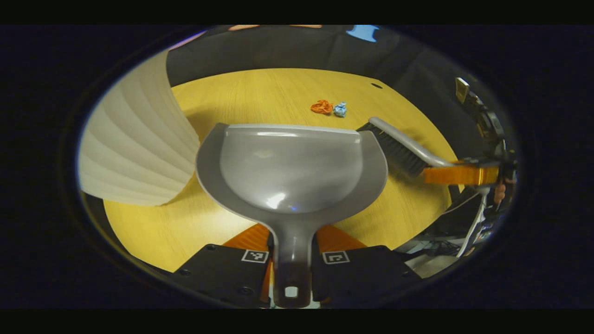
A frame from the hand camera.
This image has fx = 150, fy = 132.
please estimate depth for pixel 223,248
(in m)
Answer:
0.073m
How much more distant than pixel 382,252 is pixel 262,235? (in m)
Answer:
0.038m
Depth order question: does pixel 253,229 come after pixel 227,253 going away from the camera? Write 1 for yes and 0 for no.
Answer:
1
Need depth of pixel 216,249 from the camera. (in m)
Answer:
0.070m
